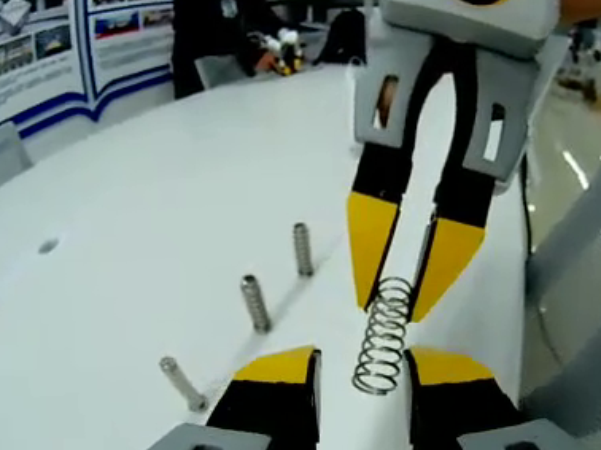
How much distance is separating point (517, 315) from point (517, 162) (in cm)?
20.1

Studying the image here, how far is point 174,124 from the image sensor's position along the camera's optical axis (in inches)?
35.50

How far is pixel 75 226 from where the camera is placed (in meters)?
0.463

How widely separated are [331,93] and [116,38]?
181.5 centimetres

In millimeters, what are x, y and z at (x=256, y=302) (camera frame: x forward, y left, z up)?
(263, 36, -62)

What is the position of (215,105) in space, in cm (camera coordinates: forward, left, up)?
(105.7, 29.6, 38.9)

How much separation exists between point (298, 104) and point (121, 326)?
2.658 ft

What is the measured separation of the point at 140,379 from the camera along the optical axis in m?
0.245

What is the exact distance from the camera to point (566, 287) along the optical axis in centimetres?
24.1

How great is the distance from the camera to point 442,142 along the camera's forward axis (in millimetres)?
609

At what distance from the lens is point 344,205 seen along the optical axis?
442 mm

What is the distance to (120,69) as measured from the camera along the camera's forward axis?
6.402ft

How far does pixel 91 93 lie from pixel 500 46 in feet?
7.962

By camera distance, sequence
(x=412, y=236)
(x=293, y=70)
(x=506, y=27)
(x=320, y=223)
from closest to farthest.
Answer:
(x=506, y=27) → (x=412, y=236) → (x=320, y=223) → (x=293, y=70)

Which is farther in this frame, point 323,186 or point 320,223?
point 323,186

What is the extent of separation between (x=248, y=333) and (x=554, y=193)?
83.83 inches

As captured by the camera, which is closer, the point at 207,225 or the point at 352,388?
the point at 352,388

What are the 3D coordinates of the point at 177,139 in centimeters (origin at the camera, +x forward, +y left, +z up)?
(77.3, 30.9, 20.2)

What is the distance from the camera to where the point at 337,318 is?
0.945ft

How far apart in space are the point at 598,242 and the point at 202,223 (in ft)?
1.493

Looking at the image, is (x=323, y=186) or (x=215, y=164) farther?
(x=215, y=164)

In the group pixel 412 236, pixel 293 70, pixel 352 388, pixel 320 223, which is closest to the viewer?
pixel 352 388

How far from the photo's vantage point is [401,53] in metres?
0.130
